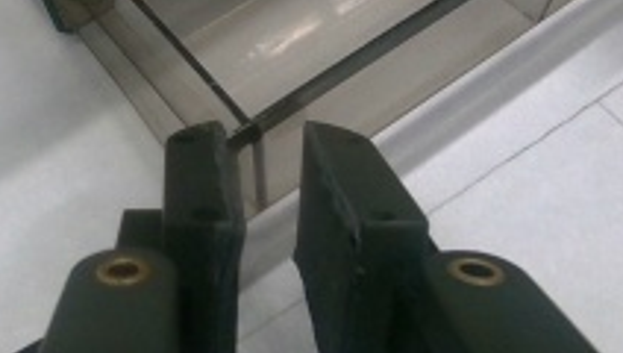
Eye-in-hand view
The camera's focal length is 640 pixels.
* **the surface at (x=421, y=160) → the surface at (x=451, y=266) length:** 6.0 cm
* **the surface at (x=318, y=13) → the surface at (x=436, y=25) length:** 4.7 cm
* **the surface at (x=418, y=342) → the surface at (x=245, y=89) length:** 8.0 cm
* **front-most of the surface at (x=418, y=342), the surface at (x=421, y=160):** the surface at (x=418, y=342)
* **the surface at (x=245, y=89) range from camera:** 14.0 cm
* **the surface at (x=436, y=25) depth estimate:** 10.9 cm
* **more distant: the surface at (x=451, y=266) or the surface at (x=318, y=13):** the surface at (x=318, y=13)
